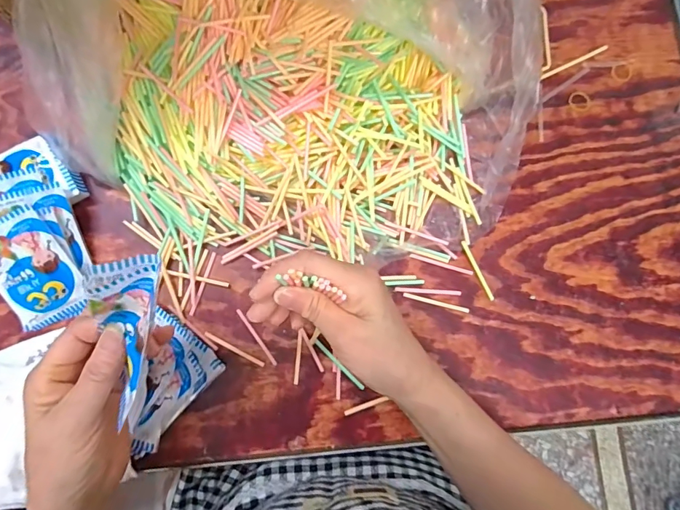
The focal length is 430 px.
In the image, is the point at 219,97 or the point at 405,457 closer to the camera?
the point at 219,97

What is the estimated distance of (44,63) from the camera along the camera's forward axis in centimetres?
32.1

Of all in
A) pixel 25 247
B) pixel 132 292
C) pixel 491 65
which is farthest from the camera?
pixel 491 65

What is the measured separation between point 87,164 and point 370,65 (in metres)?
0.279

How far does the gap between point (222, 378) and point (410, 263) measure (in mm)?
208

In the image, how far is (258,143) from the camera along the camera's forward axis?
378 millimetres

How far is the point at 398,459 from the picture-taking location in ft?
1.362

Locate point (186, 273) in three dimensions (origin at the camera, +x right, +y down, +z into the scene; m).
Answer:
(-0.149, 0.016, 0.411)

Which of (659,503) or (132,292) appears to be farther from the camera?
(659,503)

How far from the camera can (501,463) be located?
315 millimetres

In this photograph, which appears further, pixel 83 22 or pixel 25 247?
pixel 25 247

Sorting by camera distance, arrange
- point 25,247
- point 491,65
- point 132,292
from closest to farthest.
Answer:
point 132,292 < point 25,247 < point 491,65

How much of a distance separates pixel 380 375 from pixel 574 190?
11.71 inches

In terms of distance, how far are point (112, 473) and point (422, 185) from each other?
0.341 meters

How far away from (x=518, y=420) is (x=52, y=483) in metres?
0.370

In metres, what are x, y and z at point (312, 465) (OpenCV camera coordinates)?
(-0.025, 0.184, 0.400)

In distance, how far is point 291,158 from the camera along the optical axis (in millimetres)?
402

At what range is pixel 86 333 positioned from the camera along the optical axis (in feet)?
0.900

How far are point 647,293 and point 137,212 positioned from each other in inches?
19.58

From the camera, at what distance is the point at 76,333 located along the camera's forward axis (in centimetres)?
27.3

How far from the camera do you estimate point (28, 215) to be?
1.197ft

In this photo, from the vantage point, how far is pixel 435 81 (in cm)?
39.9

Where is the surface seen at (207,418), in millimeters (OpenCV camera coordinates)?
(-122, 147, 402)
